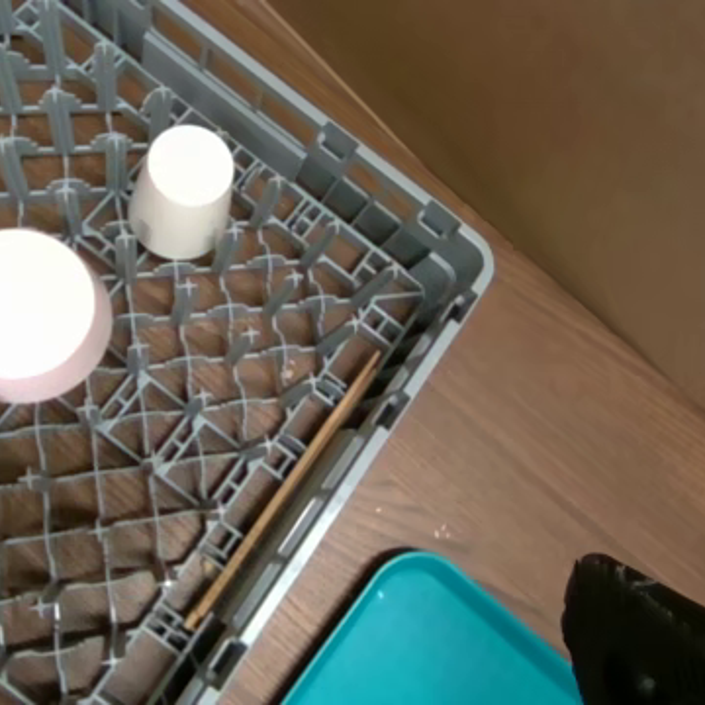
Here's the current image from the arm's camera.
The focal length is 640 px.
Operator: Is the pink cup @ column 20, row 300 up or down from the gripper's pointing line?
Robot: Down
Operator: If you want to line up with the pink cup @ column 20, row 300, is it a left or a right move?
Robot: Left
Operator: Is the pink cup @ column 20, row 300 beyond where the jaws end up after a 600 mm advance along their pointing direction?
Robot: No
